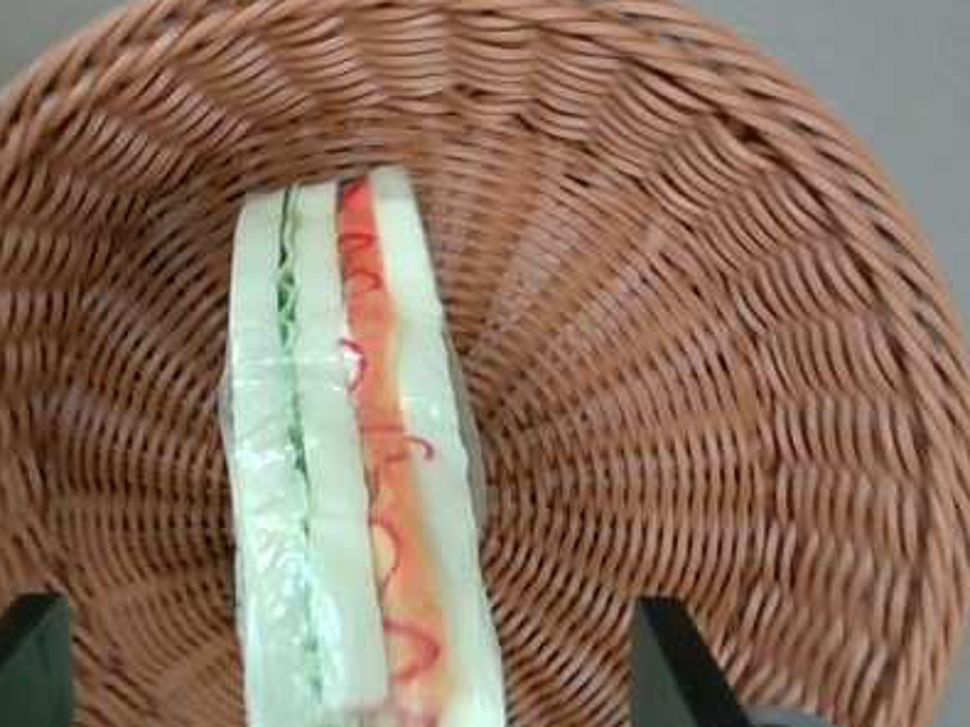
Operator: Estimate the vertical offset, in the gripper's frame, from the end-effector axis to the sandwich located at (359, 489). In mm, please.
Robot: For the arm to point straight at the sandwich located at (359, 489), its up/down shift in the gripper's own frame is 8 mm up.
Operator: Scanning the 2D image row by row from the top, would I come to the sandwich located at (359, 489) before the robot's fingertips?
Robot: Yes.
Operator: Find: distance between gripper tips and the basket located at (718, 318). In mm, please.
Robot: The basket located at (718, 318) sits 156 mm from the gripper's fingertips.
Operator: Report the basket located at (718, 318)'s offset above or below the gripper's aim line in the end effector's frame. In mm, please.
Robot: The TCP, moving up or down in the tool frame to center on the basket located at (718, 318), needs to go 29 mm up.
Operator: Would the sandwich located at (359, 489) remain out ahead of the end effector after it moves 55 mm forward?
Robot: no
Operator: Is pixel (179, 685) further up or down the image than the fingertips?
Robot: Pixel (179, 685) is further down in the image.
